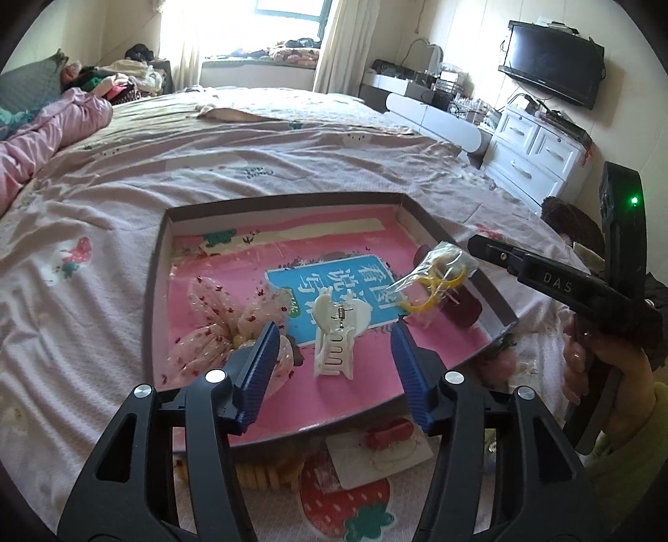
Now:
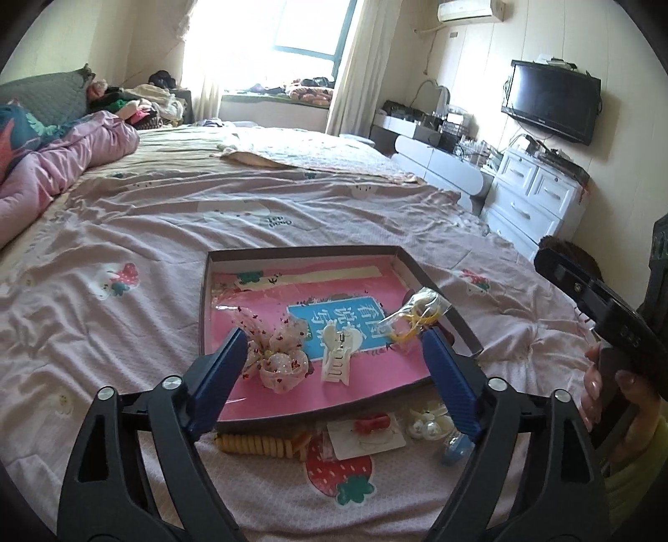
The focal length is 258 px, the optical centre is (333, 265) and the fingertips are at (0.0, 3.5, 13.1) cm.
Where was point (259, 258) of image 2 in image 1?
[230, 212]
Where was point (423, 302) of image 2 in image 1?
[442, 260]
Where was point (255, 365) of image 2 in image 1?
[219, 359]
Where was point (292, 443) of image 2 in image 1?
[278, 472]
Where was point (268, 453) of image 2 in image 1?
[245, 485]
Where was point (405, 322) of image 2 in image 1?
[421, 286]
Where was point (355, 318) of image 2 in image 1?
[356, 284]
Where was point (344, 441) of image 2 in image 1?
[350, 461]
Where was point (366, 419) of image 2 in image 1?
[380, 430]
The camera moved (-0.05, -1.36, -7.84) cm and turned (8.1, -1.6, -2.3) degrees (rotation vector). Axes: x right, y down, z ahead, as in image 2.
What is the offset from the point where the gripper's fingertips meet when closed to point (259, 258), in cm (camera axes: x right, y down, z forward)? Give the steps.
In image 1: (230, 212)
Lens distortion: too large to triangulate
Depth: about 34.3 cm
Right of the camera: about -10.1 cm
Down from the camera: about -1.0 cm
Offset = (right, down, depth) - fingertips = (-10.1, -1.0, 34.3) - (0.0, 3.5, 13.1) = (-10.1, -4.5, 21.2) cm
Between the fingers? no
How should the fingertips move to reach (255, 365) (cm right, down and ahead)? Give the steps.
In image 1: (219, 359)
Lens distortion: too large to triangulate
Depth: about 21.0 cm
Right of the camera: about -6.9 cm
Down from the camera: about 8.8 cm
Offset = (right, down, depth) - fingertips = (-6.9, 8.8, 21.0) - (0.0, 3.5, 13.1) = (-6.9, 5.3, 7.9) cm
Between the fingers? no
